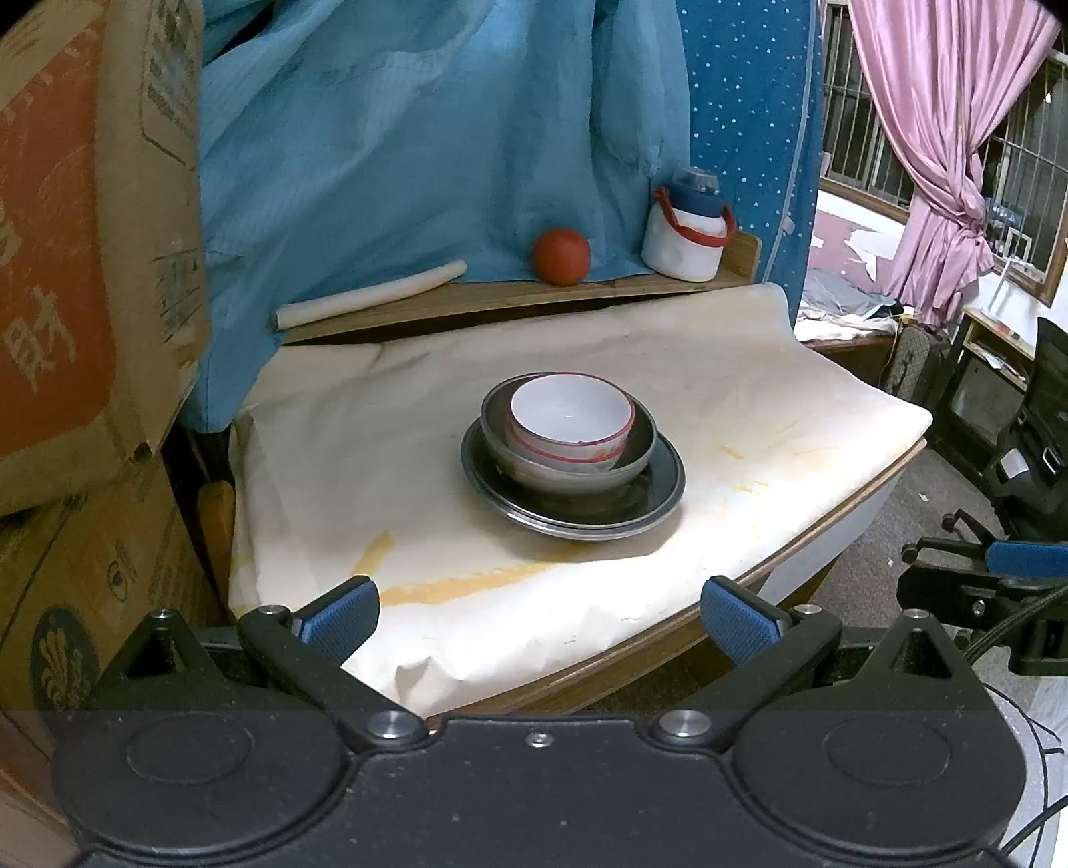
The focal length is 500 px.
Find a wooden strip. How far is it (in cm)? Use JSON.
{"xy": [454, 300], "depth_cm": 49.7}
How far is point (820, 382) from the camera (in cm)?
57.3
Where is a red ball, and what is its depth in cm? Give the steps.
Position in the image: (561, 251)
Endpoints: (530, 257), (590, 257)
Size in the image = 590 − 530 = 60 px
Physical size ≈ 6.8 cm
Depth = focal length × physical size ÷ size in the image = 500 × 6.8 ÷ 60 = 56.7 cm
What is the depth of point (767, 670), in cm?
6.9
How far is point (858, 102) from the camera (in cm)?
178.0
